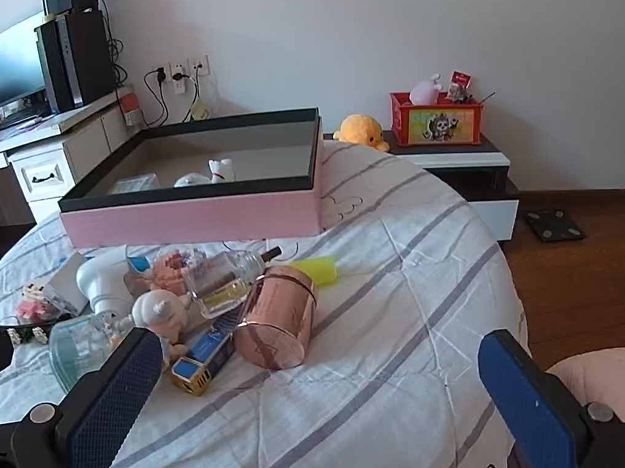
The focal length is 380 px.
Operator: First claim: the rose-gold jar is nearer the camera than the yellow plush. Second claim: the yellow plush is nearer the camera than the rose-gold jar. Which is false, the first claim or the second claim?
A) the second claim
B) the first claim
Robot: A) the second claim
Operator: To make 'the yellow plush is ___ the camera than the rose-gold jar' true, which would you put in the blank, closer to or farther from?
A) closer to
B) farther from
Robot: B) farther from
Operator: Would the yellow plush have a bigger row number than the rose-gold jar in an image array where row 0 is the top?
A) no
B) yes
Robot: A) no
